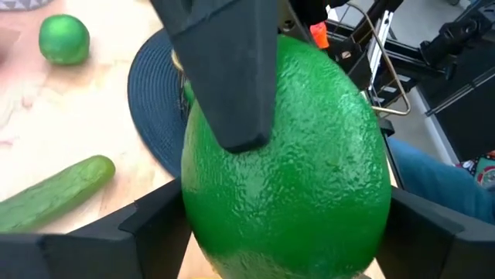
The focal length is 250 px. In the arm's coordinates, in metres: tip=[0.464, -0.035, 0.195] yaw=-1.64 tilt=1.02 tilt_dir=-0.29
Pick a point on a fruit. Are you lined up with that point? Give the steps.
Fruit: at (286, 163)
Going straight down, the gripper lands at: (272, 185)
Gap right in the image ≈ -0.015 m, after correcting for the viewing angle (in raw pixels, the point is right of the landing spot)
Gap up in the image ≈ -0.016 m, after correcting for the viewing angle (in raw pixels, the point is above the landing spot)
Image right, in the arm's axes = (cos(yaw), sin(yaw)) = (cos(-1.64), sin(-1.64)) = (-0.069, -0.998)
Image up, in the arm's axes = (-sin(yaw), cos(yaw)) = (0.998, -0.069)
Move = gap right × image right + gap up × image up = -0.015 × (-0.069, -0.998) + (-0.016) × (0.998, -0.069) = (-0.015, 0.016) m
Target = tip + move = (0.464, -0.035) + (-0.015, 0.016) = (0.449, -0.019) m
Distance to move = √((-0.015)² + 0.016²) = 0.022 m
Lined up (within 0.02 m)? 0.022 ≥ 0.02, so no
